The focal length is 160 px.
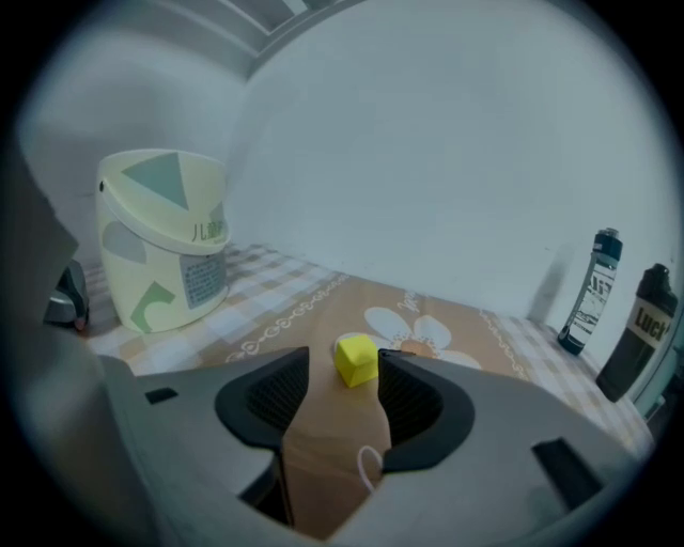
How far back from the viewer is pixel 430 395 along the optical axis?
0.179 ft

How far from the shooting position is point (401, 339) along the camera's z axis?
7.48 inches

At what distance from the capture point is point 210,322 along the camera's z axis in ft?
0.515

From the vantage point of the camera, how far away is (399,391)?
78 mm

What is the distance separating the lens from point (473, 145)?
23.0 cm

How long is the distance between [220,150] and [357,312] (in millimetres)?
737

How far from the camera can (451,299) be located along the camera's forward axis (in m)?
0.326

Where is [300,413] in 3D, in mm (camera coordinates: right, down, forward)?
(-31, 106, 93)

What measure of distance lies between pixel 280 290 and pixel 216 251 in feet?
0.397

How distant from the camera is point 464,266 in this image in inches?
11.83

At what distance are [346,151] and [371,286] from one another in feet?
1.045

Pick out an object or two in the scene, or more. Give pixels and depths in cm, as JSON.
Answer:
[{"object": "yellow block", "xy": [357, 361], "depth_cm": 11.6}]

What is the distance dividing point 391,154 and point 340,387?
408 millimetres

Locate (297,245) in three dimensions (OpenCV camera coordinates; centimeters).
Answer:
(-12.7, -7.0, 43.7)

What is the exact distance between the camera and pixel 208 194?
0.458 feet

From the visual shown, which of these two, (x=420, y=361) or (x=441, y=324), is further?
(x=441, y=324)

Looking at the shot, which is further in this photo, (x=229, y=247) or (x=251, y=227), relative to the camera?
(x=251, y=227)

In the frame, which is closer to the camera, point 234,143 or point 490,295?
point 490,295
